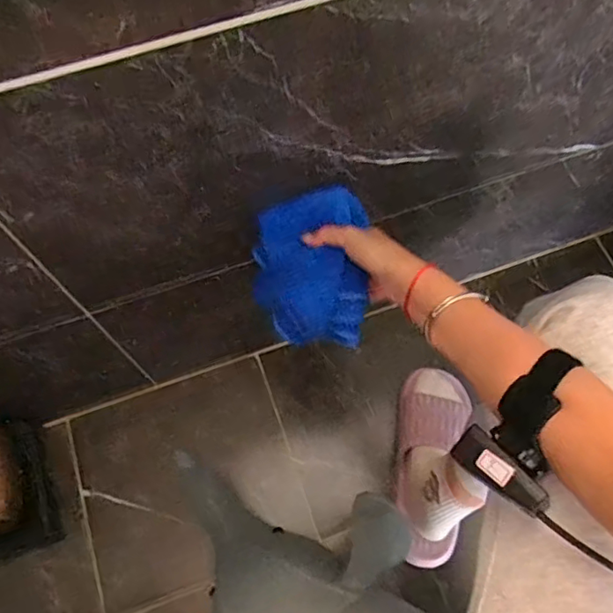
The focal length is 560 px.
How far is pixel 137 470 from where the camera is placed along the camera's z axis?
0.825 metres

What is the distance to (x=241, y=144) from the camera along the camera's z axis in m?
0.466

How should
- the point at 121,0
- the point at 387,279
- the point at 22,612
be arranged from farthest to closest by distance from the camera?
the point at 22,612 > the point at 387,279 > the point at 121,0

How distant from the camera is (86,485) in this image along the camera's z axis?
2.655 feet

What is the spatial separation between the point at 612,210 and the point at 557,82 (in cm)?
34.5

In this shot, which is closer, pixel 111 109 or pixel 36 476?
pixel 111 109

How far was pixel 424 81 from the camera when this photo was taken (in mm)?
475

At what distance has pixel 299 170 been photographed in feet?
1.727

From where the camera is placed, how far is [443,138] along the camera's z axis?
55.9cm

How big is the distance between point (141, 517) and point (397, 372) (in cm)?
43.5

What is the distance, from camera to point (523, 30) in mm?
466

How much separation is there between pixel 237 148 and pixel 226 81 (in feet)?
0.238

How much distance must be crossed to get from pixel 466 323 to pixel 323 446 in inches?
17.83

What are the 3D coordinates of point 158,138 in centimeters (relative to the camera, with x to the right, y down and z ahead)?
(-11.2, -12.7, 42.7)

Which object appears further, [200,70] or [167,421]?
[167,421]

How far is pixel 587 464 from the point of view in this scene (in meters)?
0.345

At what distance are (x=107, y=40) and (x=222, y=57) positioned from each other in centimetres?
7.4

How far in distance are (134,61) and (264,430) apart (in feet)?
1.897

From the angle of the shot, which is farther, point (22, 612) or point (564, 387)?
point (22, 612)

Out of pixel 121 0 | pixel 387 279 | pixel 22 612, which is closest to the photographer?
pixel 121 0

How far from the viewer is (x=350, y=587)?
53.7 centimetres

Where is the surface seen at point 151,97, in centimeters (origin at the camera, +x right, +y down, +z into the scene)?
(-10.8, -14.6, 39.3)

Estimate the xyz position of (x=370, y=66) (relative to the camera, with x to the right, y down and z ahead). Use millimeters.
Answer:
(50, -186, 437)
